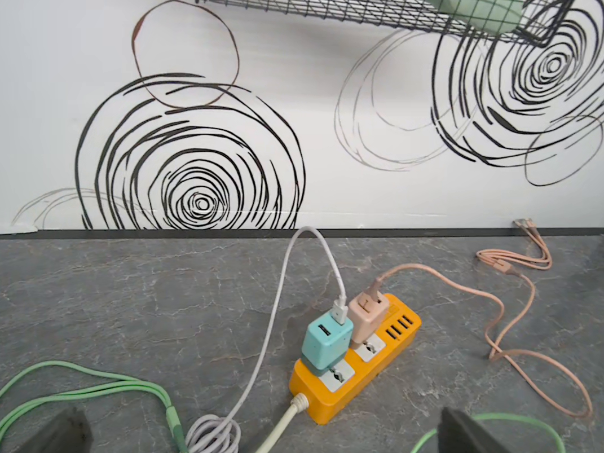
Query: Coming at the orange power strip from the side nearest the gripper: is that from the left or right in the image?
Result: left
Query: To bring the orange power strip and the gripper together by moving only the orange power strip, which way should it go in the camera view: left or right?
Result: left
